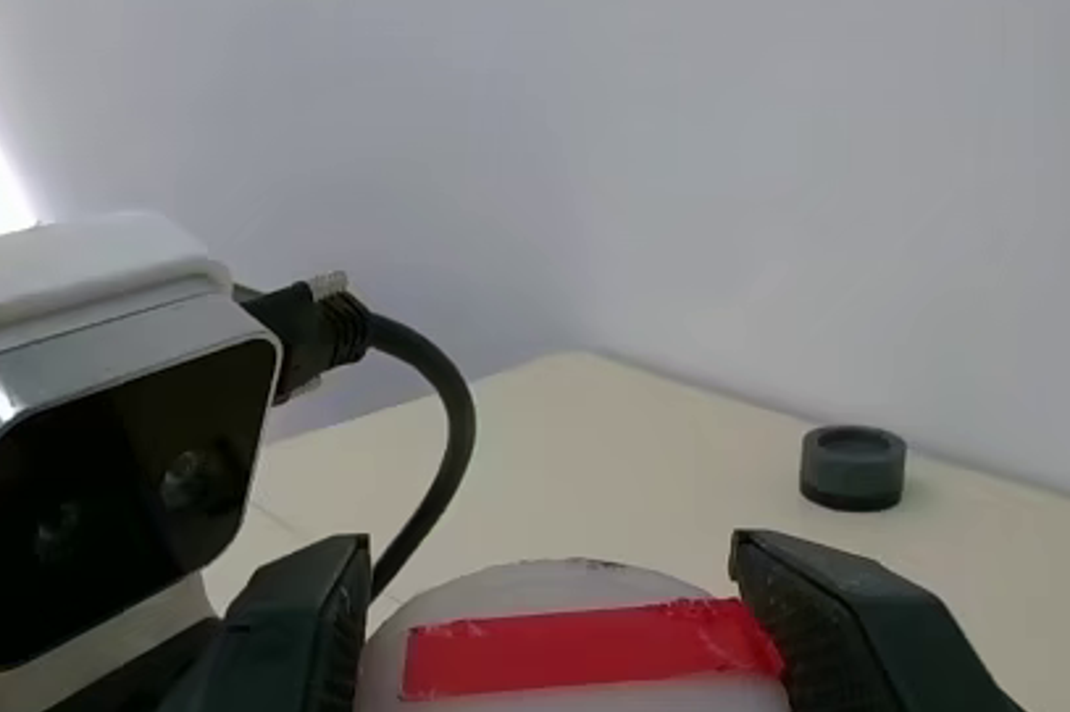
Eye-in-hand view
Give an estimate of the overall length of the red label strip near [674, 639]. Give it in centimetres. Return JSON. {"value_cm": 3.0}
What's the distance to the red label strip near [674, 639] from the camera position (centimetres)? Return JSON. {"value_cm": 8.7}
